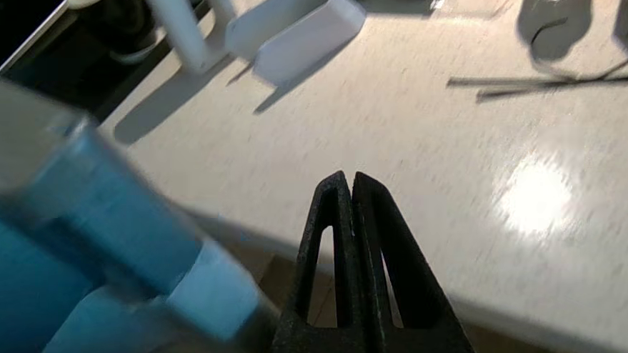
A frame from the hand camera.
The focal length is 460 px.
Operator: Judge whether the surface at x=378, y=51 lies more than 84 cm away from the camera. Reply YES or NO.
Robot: NO
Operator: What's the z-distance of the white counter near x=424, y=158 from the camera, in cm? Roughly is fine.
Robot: 44 cm
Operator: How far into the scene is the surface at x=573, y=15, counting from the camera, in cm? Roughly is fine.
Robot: 50 cm
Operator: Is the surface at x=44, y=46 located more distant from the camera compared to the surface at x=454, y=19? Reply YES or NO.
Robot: YES
